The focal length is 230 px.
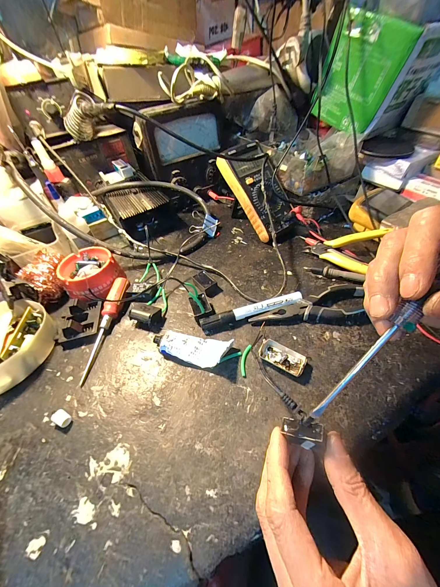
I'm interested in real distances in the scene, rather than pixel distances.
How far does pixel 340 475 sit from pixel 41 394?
300 mm

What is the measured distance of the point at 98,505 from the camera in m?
0.192

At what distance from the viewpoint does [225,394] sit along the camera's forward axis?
0.247 m

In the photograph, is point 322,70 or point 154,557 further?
point 322,70

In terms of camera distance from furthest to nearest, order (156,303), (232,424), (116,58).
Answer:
1. (116,58)
2. (156,303)
3. (232,424)

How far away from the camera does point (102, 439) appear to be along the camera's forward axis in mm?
225

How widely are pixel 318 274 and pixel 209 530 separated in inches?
12.39

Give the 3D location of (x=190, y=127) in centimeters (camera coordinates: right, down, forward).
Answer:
(-5.7, -32.0, 45.3)

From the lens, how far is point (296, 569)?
130 mm

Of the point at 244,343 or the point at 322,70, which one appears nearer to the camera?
the point at 244,343

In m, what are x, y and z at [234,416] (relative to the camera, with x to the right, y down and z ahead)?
(0.015, 0.122, 0.232)

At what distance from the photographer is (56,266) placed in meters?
0.349

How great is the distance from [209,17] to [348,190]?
1.602 ft

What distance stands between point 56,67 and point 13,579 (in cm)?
73.6

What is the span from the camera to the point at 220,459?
208mm

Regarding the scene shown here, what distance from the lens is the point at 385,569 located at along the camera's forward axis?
131 millimetres

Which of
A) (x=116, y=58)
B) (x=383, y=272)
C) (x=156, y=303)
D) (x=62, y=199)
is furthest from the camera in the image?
(x=62, y=199)

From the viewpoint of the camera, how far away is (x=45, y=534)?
0.603 feet

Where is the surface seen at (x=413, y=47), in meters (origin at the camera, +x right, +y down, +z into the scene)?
(0.259, -0.328, 0.313)

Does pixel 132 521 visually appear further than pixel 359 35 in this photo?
No

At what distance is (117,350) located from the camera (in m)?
0.293

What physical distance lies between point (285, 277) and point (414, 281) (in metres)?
0.189

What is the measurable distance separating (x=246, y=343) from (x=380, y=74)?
1.449ft
